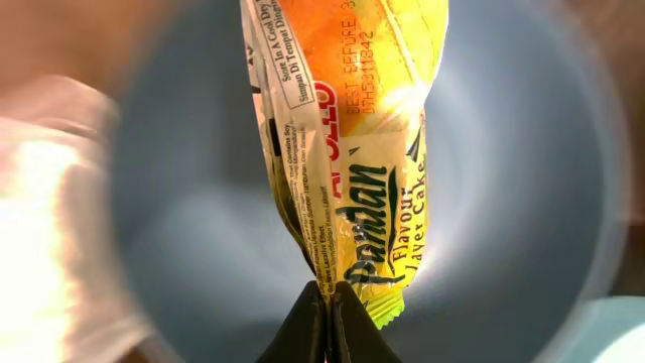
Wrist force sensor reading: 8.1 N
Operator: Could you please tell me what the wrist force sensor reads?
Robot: The wrist force sensor reads 8.1 N.
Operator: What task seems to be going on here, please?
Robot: Picking up or moving a snack wrapper
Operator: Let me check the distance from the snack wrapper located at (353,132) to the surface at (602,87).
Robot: 0.164 m
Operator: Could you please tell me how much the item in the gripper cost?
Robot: The photo can't tell me that.
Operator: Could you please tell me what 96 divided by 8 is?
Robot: It is 12.
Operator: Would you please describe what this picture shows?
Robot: A dark gripper holds a yellow and orange Apollo pandan flavour layer cake wrapper above a blurry, rounded blue-grey object.
